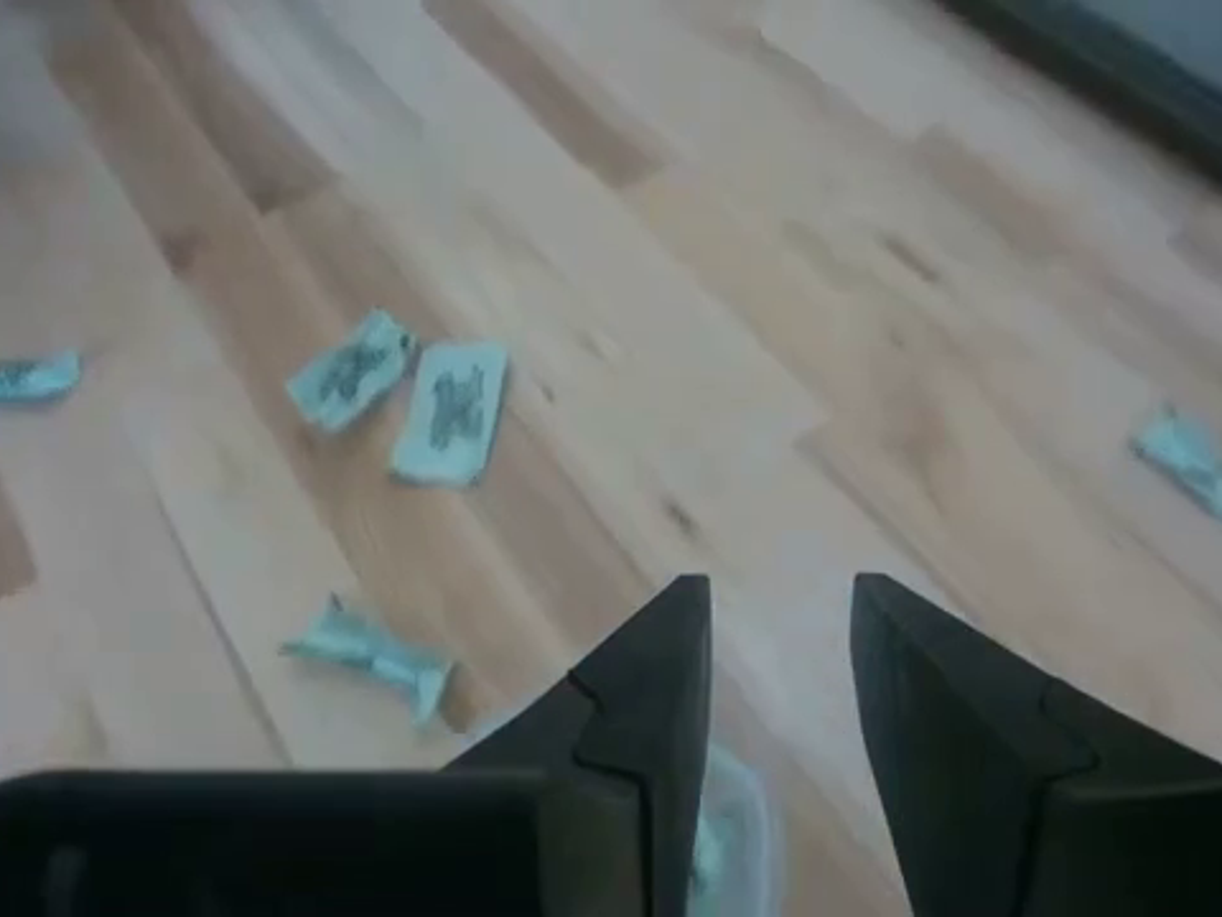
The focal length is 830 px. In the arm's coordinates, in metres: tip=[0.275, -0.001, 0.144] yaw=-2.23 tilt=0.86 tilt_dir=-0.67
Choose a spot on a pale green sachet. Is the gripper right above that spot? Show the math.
Pale green sachet: at (352, 373)
Spot straight below the gripper: (730, 782)
Gap right in the picture ≈ -0.147 m
Gap up in the picture ≈ 0.151 m
Picture right, in the arm's axes = (cos(yaw), sin(yaw)) = (cos(-2.23), sin(-2.23)) = (-0.612, -0.790)
Picture up, in the arm's axes = (-sin(yaw), cos(yaw)) = (0.790, -0.612)
Move = gap right × picture right + gap up × picture up = -0.147 × (-0.612, -0.790) + 0.151 × (0.790, -0.612) = (0.209, 0.024) m
Goal = tip + move = (0.275, -0.001) + (0.209, 0.024) = (0.484, 0.023) m
Distance to move = √(0.209² + 0.024²) = 0.210 m
Lined up (within 0.02 m)? 0.210 ≥ 0.02, so no
